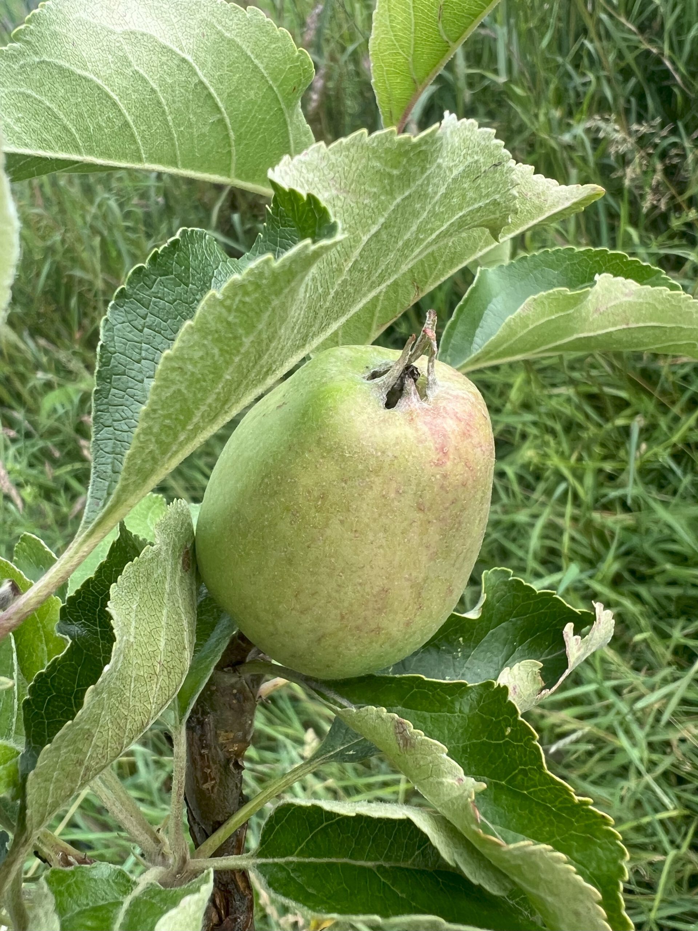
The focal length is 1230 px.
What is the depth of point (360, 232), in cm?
15.9
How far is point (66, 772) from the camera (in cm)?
16.2
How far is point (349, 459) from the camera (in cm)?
16.7
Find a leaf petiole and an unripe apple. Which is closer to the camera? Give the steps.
Leaf petiole: pixel (250, 811), depth ≈ 19.9 cm
Unripe apple: pixel (350, 508), depth ≈ 16.7 cm
Depths: 16.7 < 19.9
Closer to the camera: unripe apple
